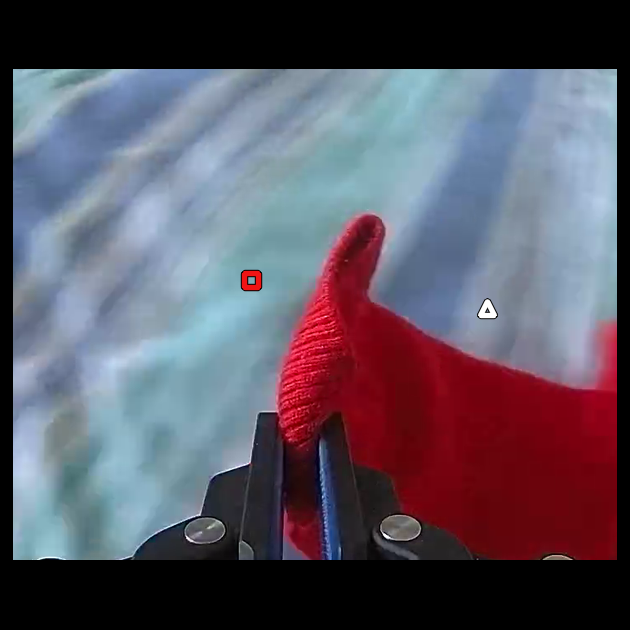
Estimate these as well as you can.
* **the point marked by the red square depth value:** 9.4 in.
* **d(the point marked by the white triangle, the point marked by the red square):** 5.0 in.
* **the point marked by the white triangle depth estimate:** 10.5 in.
